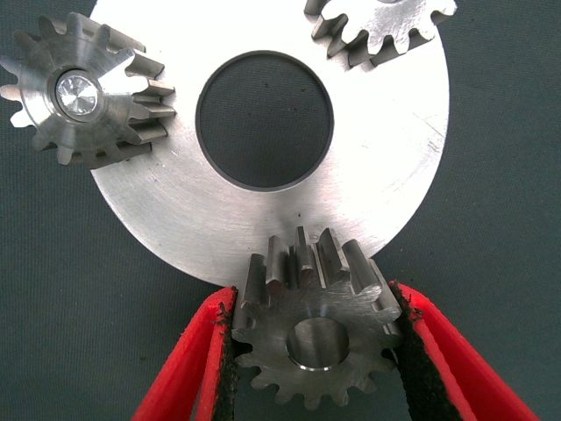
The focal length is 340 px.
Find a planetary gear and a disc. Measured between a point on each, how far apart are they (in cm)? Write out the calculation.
Planetary gear: pixel (377, 31), depth: about 9.3 cm
Disc: pixel (203, 221), depth: about 13.5 cm
Gap across the image: about 7.8 cm
Depth gap = 13.5 - 9.3 = 4.2 cm
Total distance = sqrt(gap across the image^2 + depth gap^2) = sqrt(7.8^2 + 4.2^2) = 8.9 cm
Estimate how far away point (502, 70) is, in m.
0.130
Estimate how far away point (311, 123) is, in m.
0.131
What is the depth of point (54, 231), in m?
0.138
